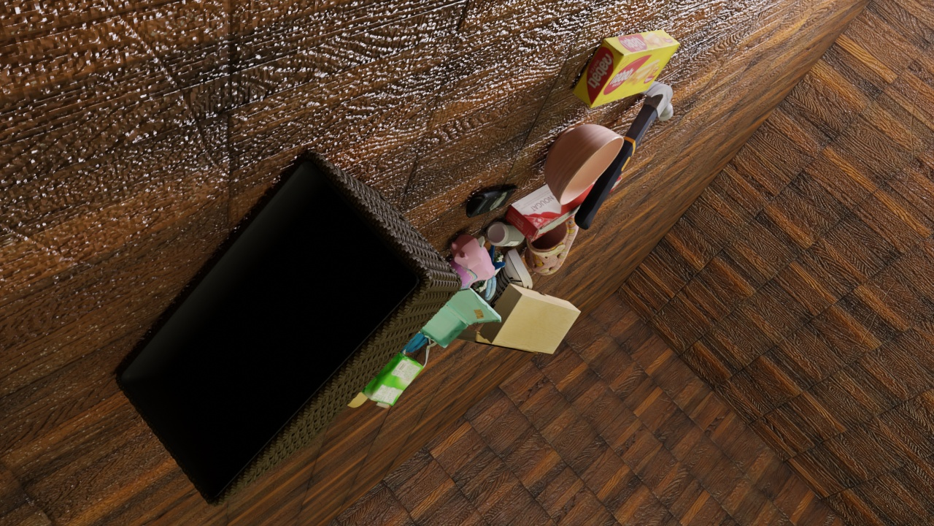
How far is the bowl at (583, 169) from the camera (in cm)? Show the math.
Edges: (619, 135), (559, 203)
Actual size ≈ 15.3 cm
Apparent size = √((619 - 559)² + (203 - 135)²) = 91 px
Focal length ≈ 670 px
Depth = focal length × actual size / apparent size = 670 × 15.3 / 91 = 112.6 cm
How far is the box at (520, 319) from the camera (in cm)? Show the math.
Edges: (460, 336), (580, 311)
Actual size ≈ 27.2 cm
Apparent size = √((580 - 460)² + (336 - 311)²) = 123 px
Depth = focal length × actual size / apparent size = 670 × 27.2 / 123 = 148.2 cm
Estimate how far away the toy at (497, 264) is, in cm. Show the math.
Edges: (500, 252), (479, 293)
Actual size ≈ 9.5 cm
Apparent size = √((500 - 479)² + (293 - 252)²) = 46 px
Depth = focal length × actual size / apparent size = 670 × 9.5 / 46 = 138.4 cm
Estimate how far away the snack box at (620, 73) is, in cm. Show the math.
Edges: (649, 31), (594, 107)
Actual size ≈ 14.2 cm
Apparent size = √((649 - 594)² + (107 - 31)²) = 94 px
Depth = focal length × actual size / apparent size = 670 × 14.2 / 94 = 101.2 cm
